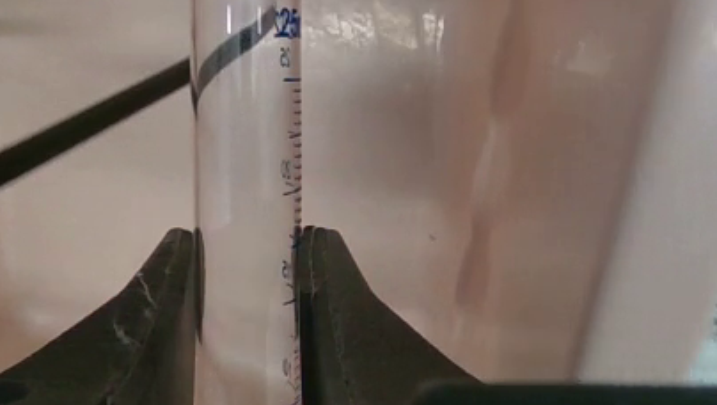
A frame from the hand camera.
> Check if the surface at (254, 146) is closer to camera than the surface at (558, 43). (yes/no)
Yes
> Which one's nearer, the surface at (707, 347) or the surface at (547, 61)?
The surface at (547, 61) is closer to the camera.
> Checking: how far is the surface at (588, 395) from my camera right now in m?
Somewhere near 0.036 metres.
> depth of the surface at (341, 190)
I need it in m.
Roughly 0.247 metres from the viewpoint.
> In this picture, how far from the camera is the surface at (653, 297) in m?
It's 0.249 metres away.
